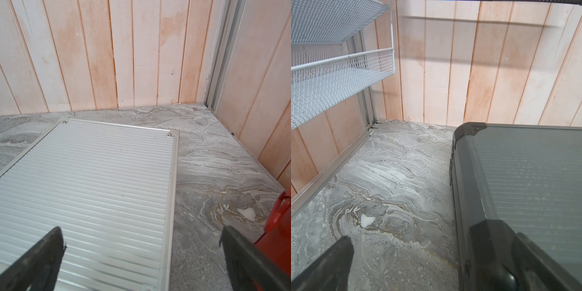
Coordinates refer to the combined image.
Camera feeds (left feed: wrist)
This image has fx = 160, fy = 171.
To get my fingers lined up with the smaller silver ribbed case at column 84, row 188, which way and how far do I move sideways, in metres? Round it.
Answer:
left: 0.07
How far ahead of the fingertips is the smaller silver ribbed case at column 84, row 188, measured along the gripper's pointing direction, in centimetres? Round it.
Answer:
8
